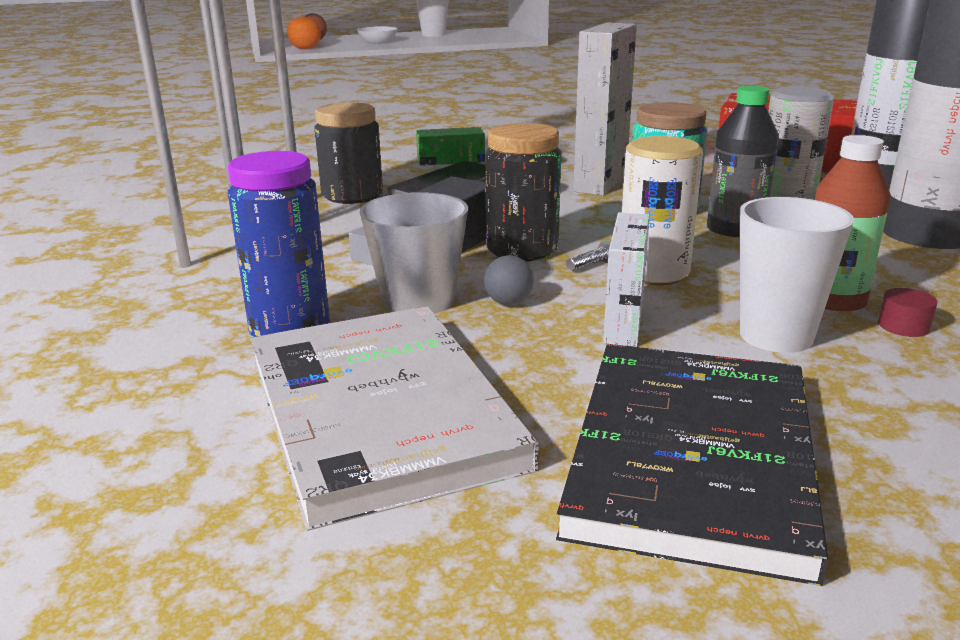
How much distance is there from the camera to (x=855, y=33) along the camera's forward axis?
86.45 inches

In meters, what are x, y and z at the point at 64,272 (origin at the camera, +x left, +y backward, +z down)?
(0.400, -0.801, -0.046)

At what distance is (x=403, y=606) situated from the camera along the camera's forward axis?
411mm

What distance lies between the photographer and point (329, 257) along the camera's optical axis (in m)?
0.83

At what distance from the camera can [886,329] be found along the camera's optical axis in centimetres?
66.9

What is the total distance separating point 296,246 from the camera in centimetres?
62.2

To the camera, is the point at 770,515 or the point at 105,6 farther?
the point at 105,6

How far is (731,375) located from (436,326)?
0.717ft

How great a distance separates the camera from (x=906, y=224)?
2.739 ft

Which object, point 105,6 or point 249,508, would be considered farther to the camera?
point 105,6

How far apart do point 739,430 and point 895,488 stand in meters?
0.09

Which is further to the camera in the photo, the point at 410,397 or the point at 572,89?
the point at 572,89

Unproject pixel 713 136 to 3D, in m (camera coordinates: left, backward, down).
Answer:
(-0.347, -1.239, -0.273)

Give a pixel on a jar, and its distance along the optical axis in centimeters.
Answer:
(348, 152), 94.4 centimeters

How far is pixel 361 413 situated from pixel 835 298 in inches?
16.46

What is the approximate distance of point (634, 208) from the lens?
732 mm

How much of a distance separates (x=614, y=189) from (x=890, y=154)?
12.26 inches

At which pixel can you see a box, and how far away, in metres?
(626, 279), 0.627 metres

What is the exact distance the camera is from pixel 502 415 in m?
0.52
